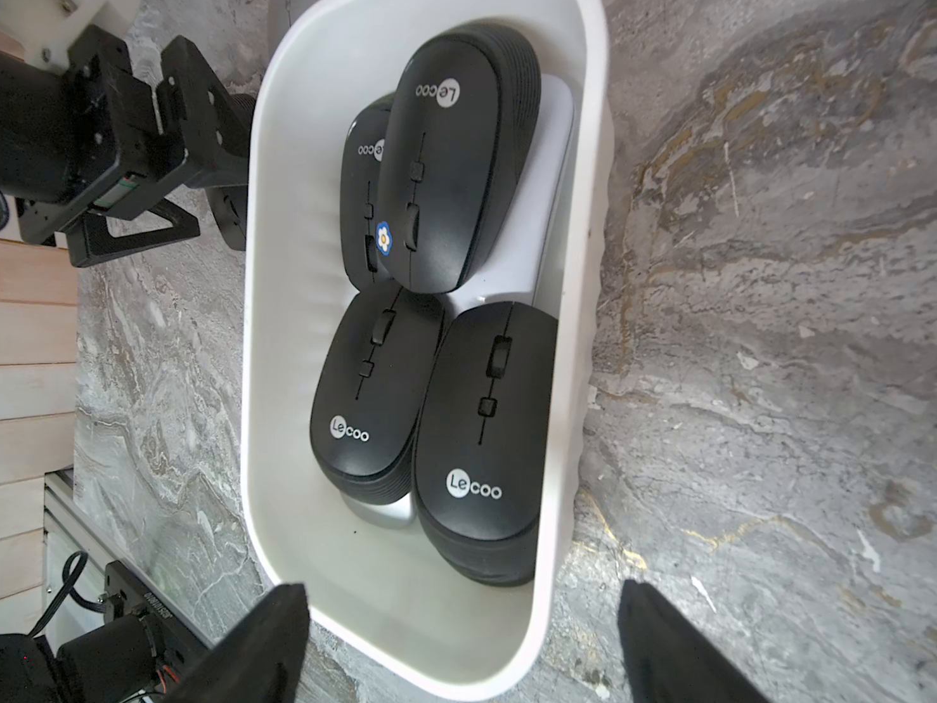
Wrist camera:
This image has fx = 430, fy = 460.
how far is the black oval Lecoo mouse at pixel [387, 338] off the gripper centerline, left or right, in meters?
My estimate is 0.036 m left.
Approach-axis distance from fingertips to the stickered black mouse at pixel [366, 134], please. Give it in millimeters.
Roughly 164 mm ahead of the tips.
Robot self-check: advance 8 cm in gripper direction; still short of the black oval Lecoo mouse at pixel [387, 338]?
Yep
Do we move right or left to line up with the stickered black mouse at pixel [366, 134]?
Left.
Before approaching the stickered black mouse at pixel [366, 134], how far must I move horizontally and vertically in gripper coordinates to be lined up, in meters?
It's 0.050 m left and 0.088 m up.
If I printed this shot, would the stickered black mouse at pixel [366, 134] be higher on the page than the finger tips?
Yep.
